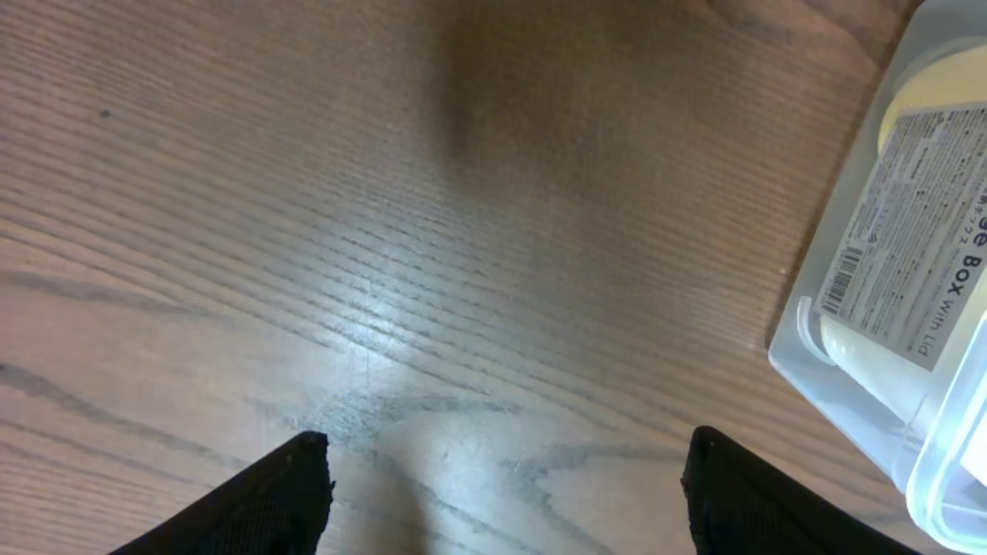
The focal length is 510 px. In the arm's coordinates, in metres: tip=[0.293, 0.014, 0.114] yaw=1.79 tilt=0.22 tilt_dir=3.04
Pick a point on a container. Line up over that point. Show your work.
Container: pixel (919, 454)
Going straight down, the gripper lands at: (476, 287)
Error right in the image ≈ 0.127 m
Error up in the image ≈ -0.026 m
Image right, in the arm's axes = (cos(yaw), sin(yaw)) = (cos(1.79), sin(1.79)) = (-0.217, 0.976)
Image up, in the arm's axes = (-sin(yaw), cos(yaw)) = (-0.976, -0.217)
Move = error right × image right + error up × image up = 0.127 × (-0.217, 0.976) + (-0.026) × (-0.976, -0.217) = (-0.002, 0.130) m
Target = tip + move = (0.293, 0.014) + (-0.002, 0.130) = (0.291, 0.144) m
Length of the move = √((-0.002)² + 0.130²) = 0.130 m
Lined up already (within 0.02 m)? 0.130 ≥ 0.02, so no
